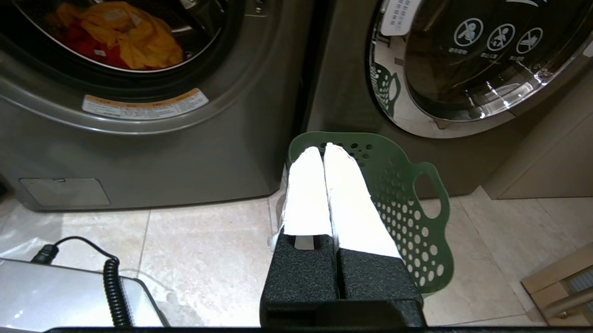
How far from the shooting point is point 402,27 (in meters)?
0.539

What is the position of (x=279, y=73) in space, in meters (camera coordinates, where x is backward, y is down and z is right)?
(-0.616, -0.192, -0.038)

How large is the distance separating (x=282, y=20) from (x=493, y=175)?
3.017 feet

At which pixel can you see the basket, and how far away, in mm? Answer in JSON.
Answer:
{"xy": [412, 208], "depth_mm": 648}

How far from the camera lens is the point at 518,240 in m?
0.983

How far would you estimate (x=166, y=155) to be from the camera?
700mm

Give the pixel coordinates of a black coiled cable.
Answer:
(111, 287)

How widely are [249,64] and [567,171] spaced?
1104mm

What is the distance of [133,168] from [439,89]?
725 mm

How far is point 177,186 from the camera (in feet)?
2.584

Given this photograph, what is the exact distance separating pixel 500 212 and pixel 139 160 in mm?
1150

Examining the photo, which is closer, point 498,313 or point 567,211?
point 498,313

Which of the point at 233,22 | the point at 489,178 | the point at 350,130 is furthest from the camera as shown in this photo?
the point at 489,178

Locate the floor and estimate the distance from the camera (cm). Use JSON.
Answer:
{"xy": [204, 241], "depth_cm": 80.3}

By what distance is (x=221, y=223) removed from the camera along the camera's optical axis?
84.7 cm

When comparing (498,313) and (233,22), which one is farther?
(498,313)

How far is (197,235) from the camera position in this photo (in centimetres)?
81.1

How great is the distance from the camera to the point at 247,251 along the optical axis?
2.637 feet

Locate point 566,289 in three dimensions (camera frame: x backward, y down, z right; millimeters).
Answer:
(-750, 307, 672)

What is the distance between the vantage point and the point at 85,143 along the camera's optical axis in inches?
24.69
